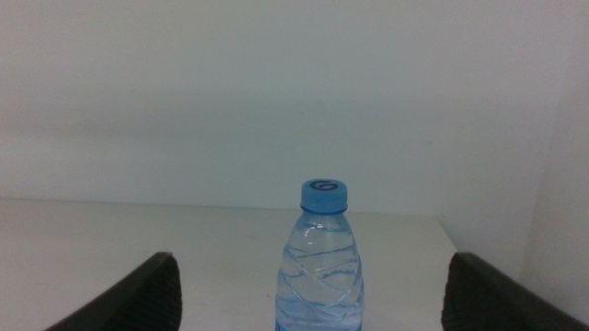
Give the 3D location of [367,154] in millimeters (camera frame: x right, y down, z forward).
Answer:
(102, -15, 626)

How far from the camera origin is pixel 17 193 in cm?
66.6

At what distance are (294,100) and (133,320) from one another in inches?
20.77

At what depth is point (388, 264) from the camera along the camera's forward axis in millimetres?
526

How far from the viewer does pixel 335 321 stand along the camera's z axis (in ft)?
0.98

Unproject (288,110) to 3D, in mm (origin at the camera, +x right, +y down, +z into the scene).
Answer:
(-9, -75, 607)

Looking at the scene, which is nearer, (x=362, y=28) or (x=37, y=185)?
(x=362, y=28)

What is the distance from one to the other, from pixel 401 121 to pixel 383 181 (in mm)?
90

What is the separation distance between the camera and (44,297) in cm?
44.0

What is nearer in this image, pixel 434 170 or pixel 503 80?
pixel 503 80

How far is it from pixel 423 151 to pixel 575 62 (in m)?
0.21

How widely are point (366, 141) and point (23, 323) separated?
44.5 centimetres

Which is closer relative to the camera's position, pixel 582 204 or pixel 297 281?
pixel 297 281

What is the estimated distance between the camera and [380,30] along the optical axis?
1.865 ft

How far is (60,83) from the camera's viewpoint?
1.986 ft

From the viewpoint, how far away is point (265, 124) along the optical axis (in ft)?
2.02

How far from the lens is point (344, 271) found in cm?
30.1
